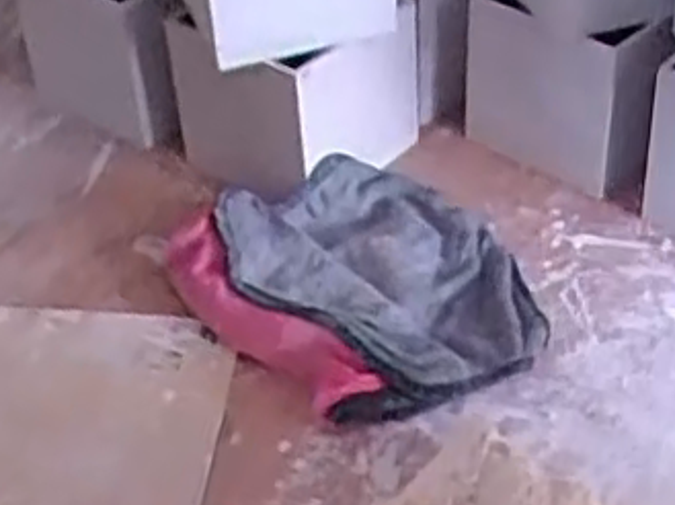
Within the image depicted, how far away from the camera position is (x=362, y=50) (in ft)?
2.408

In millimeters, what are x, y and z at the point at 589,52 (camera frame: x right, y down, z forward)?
(154, -122, 729)

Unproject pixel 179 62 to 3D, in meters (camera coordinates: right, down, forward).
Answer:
(-0.102, -0.124, 0.801)

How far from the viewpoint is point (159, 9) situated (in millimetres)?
790

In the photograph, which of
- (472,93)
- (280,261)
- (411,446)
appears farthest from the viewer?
(472,93)

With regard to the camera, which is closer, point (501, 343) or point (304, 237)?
point (501, 343)

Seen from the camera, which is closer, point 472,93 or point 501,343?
point 501,343

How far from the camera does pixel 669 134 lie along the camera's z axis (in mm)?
695

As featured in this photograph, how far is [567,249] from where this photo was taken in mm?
730

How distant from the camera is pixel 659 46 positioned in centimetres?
74.0

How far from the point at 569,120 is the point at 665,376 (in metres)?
0.235

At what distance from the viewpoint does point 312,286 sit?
27.72 inches

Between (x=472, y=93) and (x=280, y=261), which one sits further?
(x=472, y=93)

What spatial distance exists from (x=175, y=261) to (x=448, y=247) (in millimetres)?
160

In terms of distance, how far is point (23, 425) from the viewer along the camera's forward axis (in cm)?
62.4

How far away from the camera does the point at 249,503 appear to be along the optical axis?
59.6 centimetres

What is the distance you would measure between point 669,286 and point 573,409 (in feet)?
0.399

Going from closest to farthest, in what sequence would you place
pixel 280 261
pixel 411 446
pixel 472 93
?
pixel 411 446 → pixel 280 261 → pixel 472 93

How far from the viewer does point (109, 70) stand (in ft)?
2.785

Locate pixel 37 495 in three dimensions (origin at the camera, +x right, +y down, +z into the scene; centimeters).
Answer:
(-14.0, 11.4, 59.0)

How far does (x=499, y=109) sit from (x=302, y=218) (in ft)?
0.581

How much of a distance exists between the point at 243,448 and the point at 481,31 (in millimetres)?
325

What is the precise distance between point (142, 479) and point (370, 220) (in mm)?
232
